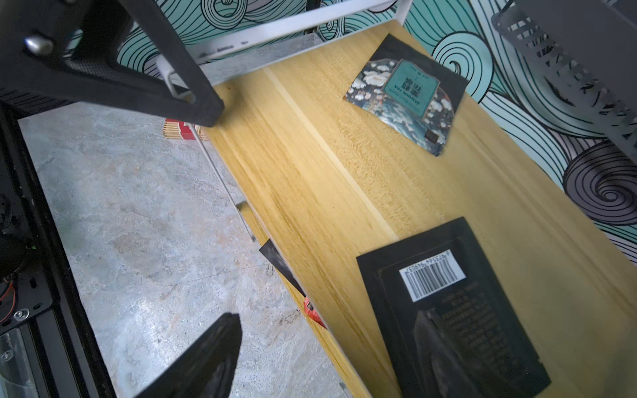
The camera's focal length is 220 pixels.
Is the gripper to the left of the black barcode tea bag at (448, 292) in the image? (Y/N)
Y
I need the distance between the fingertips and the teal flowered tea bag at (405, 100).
5.9 inches
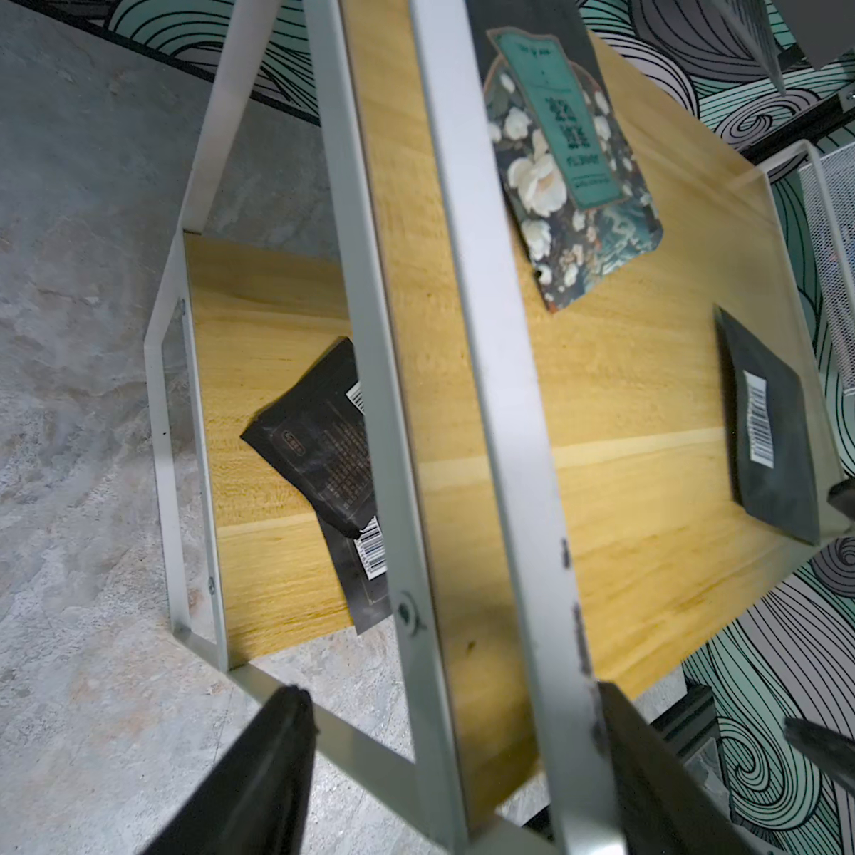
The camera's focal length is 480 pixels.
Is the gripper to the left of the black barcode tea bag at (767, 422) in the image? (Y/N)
Y
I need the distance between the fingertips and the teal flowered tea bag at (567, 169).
5.0 inches
